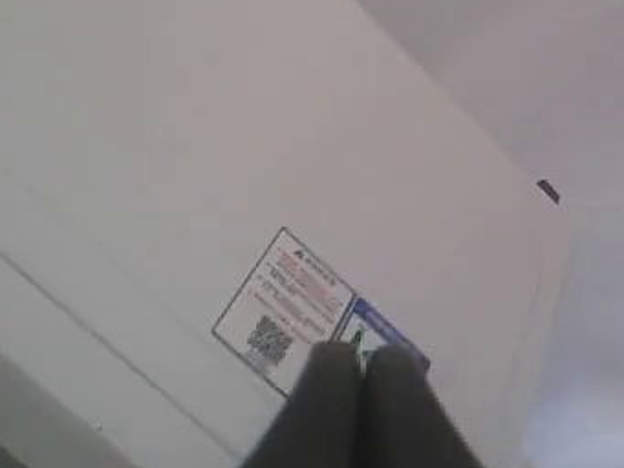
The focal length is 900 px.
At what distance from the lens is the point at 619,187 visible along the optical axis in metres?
0.651

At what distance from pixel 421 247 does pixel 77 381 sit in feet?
0.634

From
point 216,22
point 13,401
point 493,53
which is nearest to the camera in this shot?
point 13,401

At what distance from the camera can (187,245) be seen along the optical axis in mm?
355

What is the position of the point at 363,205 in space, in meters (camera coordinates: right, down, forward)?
(0.024, -0.014, 0.429)

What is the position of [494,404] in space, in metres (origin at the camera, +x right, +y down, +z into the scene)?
(0.084, 0.078, 0.415)

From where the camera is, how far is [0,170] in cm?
32.3

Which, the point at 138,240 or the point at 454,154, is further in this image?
the point at 454,154

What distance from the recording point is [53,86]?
354 millimetres

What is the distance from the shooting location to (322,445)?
90mm

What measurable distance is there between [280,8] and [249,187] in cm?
12.6

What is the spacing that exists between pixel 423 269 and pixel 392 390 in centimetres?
32.6

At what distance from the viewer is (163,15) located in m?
0.410

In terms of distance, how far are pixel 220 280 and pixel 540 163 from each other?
377mm

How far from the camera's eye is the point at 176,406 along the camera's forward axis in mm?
317

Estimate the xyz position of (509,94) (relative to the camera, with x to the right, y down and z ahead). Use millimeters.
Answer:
(143, -101, 639)

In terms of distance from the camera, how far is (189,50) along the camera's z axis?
1.345 ft

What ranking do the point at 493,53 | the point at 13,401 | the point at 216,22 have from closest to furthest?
the point at 13,401, the point at 216,22, the point at 493,53

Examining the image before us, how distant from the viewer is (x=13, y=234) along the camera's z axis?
1.027 ft

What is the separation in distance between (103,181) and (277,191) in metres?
0.083

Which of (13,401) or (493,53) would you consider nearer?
(13,401)

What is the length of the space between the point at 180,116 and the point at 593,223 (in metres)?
0.399
